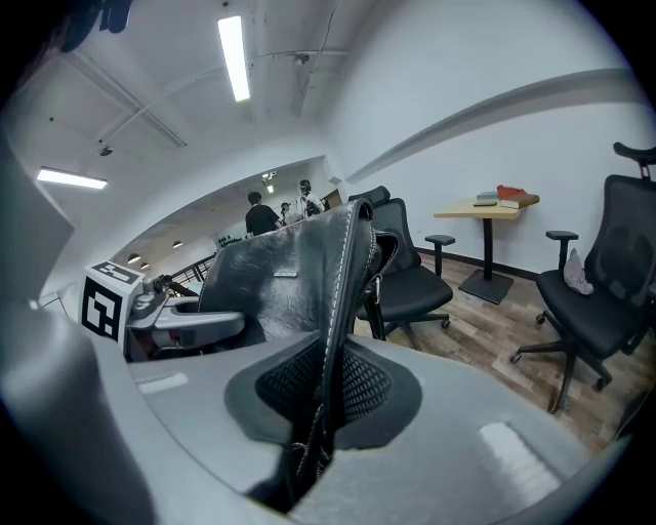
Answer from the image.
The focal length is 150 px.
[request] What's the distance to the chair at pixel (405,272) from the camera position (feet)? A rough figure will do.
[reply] 3 feet.
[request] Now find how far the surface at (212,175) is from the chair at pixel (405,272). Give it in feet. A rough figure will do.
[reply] 11 feet.
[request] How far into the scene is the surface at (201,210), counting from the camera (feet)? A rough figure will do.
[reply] 15 feet.
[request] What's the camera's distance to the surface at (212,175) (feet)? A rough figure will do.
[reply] 7 feet.
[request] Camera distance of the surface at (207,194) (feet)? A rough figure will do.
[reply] 7 feet.
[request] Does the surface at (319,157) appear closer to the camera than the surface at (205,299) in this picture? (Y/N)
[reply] N.
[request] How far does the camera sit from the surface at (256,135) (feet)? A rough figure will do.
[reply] 7 feet.
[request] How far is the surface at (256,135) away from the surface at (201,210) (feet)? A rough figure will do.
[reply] 14 feet.
